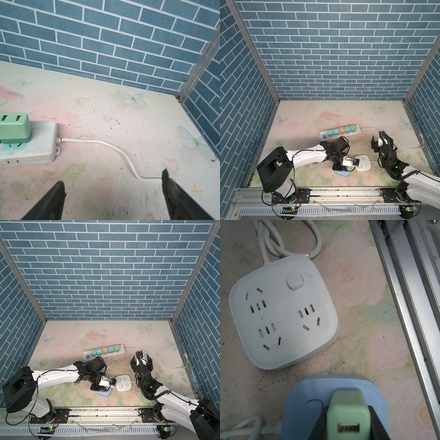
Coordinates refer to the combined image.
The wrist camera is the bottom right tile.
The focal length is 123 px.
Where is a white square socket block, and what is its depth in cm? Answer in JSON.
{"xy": [282, 311], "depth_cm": 12.4}
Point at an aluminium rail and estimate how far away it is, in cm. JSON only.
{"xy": [414, 326], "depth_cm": 15.6}
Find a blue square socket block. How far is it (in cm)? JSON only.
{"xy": [301, 403], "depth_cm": 10.7}
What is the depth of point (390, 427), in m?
0.14
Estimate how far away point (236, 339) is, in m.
0.15
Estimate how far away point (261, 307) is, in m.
0.12
